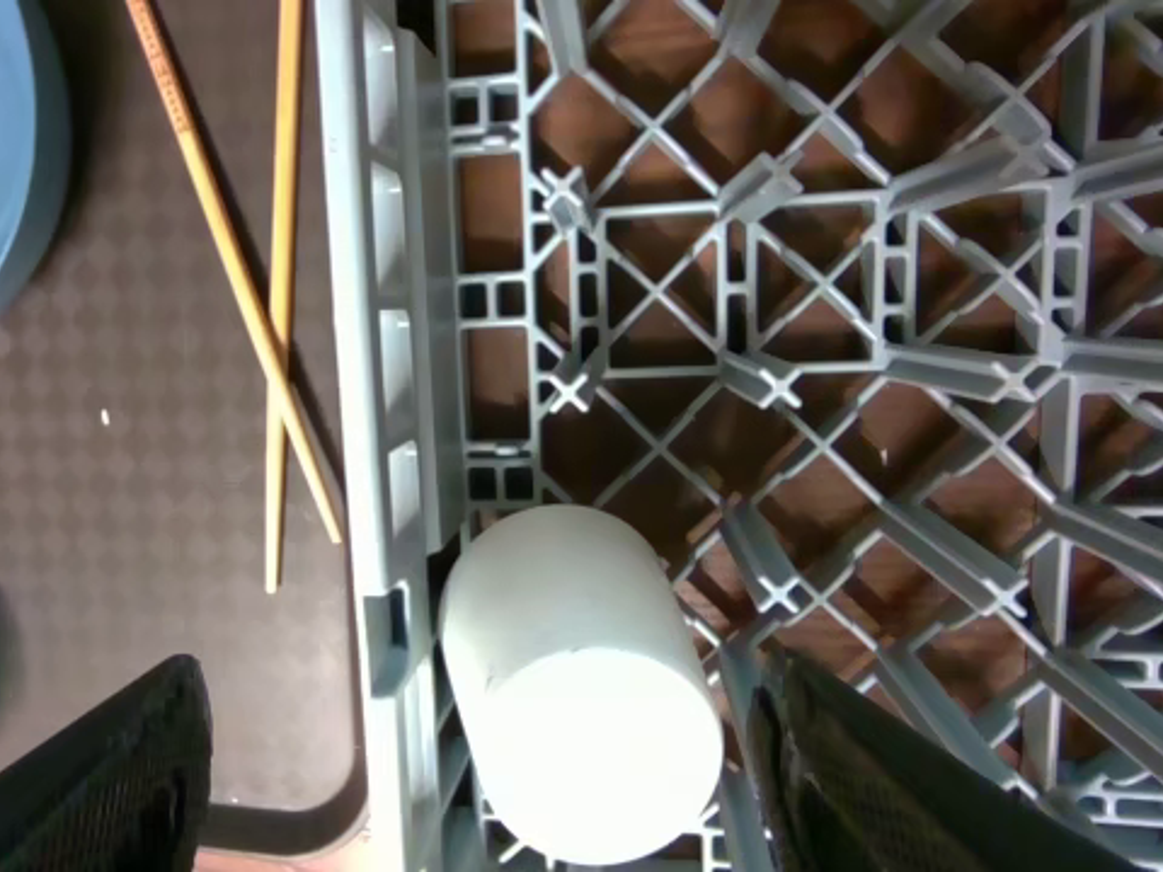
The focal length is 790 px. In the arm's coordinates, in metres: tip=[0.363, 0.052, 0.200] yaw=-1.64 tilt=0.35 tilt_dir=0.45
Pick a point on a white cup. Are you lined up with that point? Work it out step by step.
White cup: pixel (568, 652)
Spot straight below the gripper: (567, 462)
Gap right in the image: about 0.008 m
Gap up in the image: about -0.026 m
Image right, in the arm's axes = (cos(yaw), sin(yaw)) = (cos(-1.64), sin(-1.64)) = (-0.069, -0.998)
Image up, in the arm's axes = (-sin(yaw), cos(yaw)) = (0.998, -0.069)
Move = gap right * image right + gap up * image up = 0.008 * (-0.069, -0.998) + (-0.026) * (0.998, -0.069) = (-0.026, -0.006) m
Target = tip + move = (0.363, 0.052) + (-0.026, -0.006) = (0.337, 0.046) m
Length of the move = sqrt((-0.026)^2 + (-0.006)^2) = 0.027 m
Lined up (within 0.02 m)? 0.027 >= 0.02, so no
